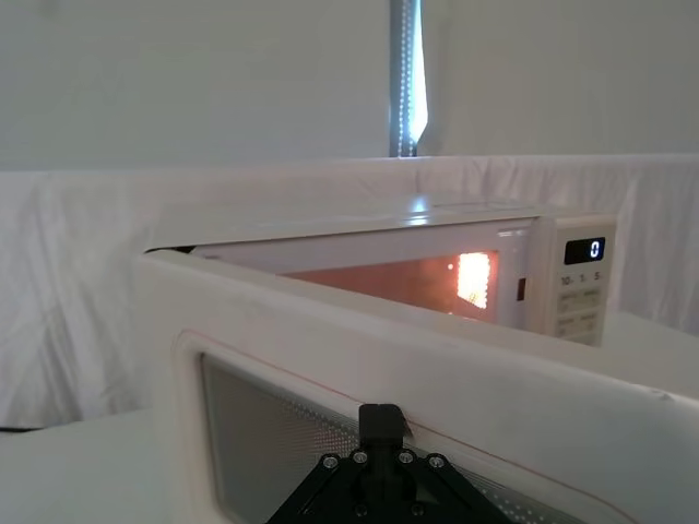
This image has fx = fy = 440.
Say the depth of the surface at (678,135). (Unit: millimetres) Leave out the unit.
1155
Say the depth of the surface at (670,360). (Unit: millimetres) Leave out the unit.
644
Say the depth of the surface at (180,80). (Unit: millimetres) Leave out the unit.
767
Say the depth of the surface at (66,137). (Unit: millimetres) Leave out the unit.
713
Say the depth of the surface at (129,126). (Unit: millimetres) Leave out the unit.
748
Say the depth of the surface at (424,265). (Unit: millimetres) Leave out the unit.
359
